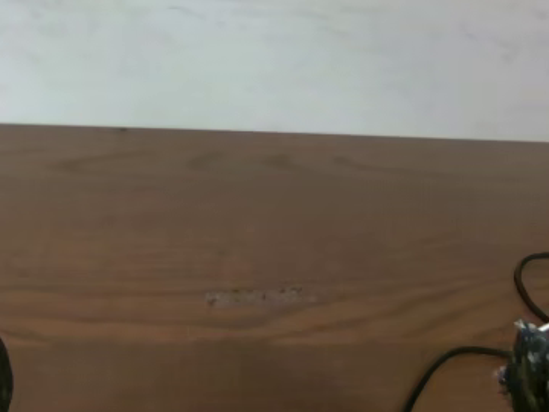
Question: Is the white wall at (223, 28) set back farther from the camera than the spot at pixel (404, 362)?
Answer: Yes

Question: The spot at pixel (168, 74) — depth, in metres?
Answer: 0.57

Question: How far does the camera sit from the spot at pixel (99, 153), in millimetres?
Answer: 531

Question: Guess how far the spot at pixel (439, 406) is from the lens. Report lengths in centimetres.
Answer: 30

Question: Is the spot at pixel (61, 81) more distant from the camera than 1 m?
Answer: No

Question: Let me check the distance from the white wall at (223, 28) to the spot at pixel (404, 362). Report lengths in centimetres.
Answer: 40

